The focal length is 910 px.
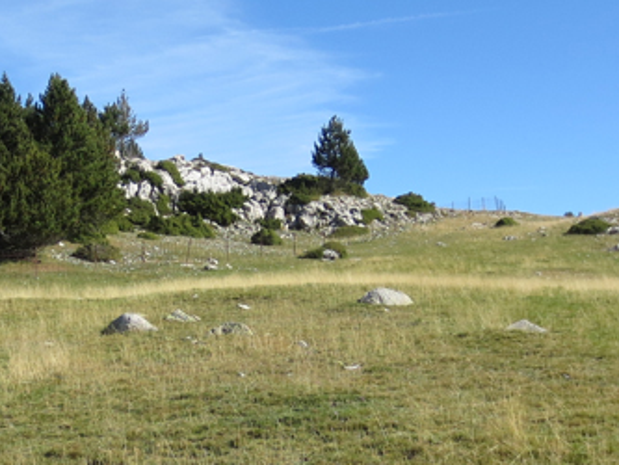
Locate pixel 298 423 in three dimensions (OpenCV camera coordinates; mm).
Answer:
(-97, 1419, 6797)

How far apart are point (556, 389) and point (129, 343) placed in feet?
19.3

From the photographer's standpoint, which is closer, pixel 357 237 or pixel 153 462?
pixel 153 462

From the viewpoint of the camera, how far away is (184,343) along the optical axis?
1213cm

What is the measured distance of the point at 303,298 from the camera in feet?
63.9

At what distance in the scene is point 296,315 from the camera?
1635cm

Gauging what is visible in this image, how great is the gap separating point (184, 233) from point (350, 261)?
64.0ft

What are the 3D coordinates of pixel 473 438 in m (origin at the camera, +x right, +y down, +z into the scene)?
(1.08, 1.37, 6.21)

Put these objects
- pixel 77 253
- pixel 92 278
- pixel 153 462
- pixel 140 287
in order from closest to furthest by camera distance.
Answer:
pixel 153 462, pixel 140 287, pixel 92 278, pixel 77 253

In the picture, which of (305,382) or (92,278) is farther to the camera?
(92,278)

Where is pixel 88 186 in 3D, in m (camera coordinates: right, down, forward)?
(-11.16, -2.29, 44.90)

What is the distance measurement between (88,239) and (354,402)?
37865 mm

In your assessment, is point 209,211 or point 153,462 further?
point 209,211

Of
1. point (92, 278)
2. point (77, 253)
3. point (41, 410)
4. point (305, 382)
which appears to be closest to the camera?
point (41, 410)

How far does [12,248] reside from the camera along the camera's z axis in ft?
133

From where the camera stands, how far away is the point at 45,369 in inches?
375

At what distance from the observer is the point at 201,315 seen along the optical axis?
16639mm

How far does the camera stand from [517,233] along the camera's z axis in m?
63.3

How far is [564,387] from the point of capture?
8.48 metres

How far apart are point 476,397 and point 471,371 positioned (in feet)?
5.23

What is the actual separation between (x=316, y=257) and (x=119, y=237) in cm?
1269

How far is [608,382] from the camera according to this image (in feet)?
29.0

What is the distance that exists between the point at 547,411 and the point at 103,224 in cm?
4129
